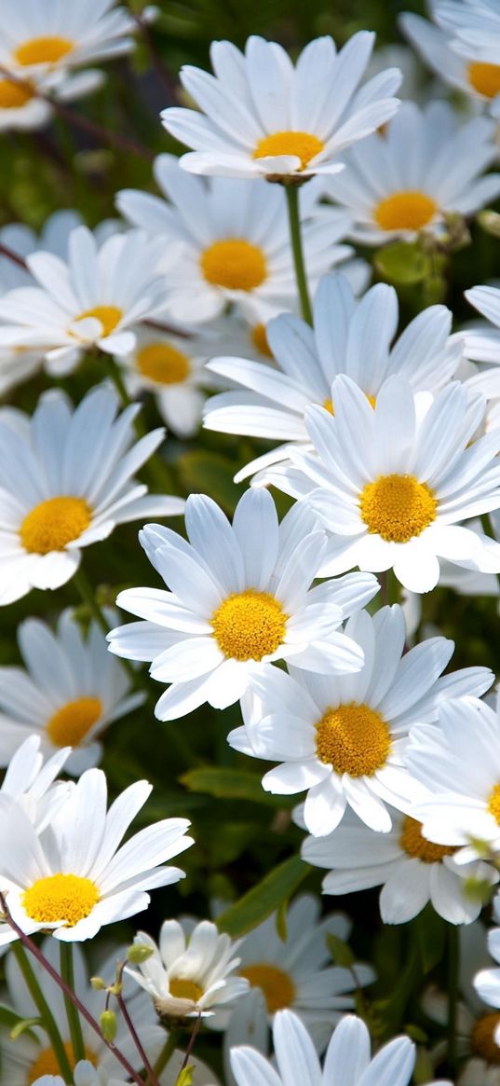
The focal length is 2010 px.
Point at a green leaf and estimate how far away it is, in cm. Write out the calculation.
Location: (263, 899)
Opposite edges: (221, 930), (307, 863)
Apparent span = √((307 - 221)² + (930 - 863)²) = 109 px
Real span ≈ 2.0 cm
Depth = focal length × real span / apparent span = 2010 × 2.0 / 109 = 36.9 cm
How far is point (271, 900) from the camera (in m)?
0.364
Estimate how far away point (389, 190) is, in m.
0.466
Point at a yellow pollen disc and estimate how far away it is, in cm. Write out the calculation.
Location: (397, 507)
Opposite edges: (359, 505), (436, 508)
Apparent span = √((436 - 359)² + (508 - 505)²) = 77 px
Real span ≈ 1.4 cm
Depth = focal length × real span / apparent span = 2010 × 1.4 / 77 = 36.5 cm
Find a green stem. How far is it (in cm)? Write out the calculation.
Location: (298, 251)
Opposite edges: (290, 185), (308, 323)
Apparent span = √((308 - 290)² + (323 - 185)²) = 139 px
Real span ≈ 2.8 cm
Depth = focal length × real span / apparent span = 2010 × 2.8 / 139 = 40.5 cm
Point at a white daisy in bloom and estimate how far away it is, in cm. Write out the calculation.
Location: (236, 604)
Opposite edges: (111, 645), (373, 578)
Apparent span = √((373 - 111)² + (645 - 578)²) = 270 px
Real span ≈ 4.7 cm
Depth = focal length × real span / apparent span = 2010 × 4.7 / 270 = 35.0 cm
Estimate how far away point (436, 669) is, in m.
0.343
